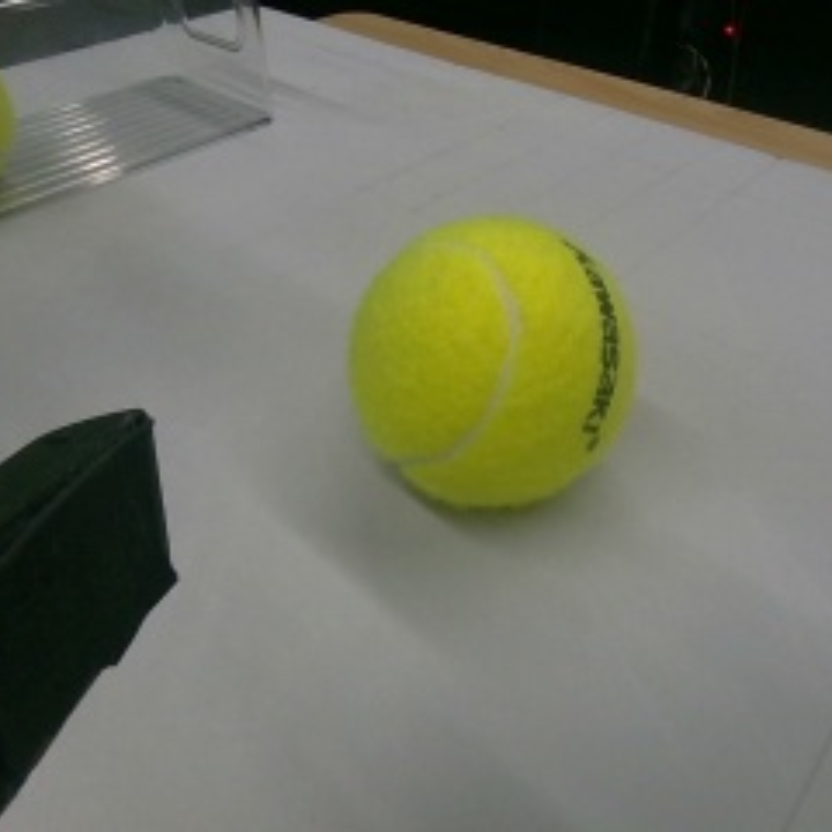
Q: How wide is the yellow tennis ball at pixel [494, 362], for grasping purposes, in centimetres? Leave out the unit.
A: 6.2
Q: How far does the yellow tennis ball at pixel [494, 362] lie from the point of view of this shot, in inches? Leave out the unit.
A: 5.7
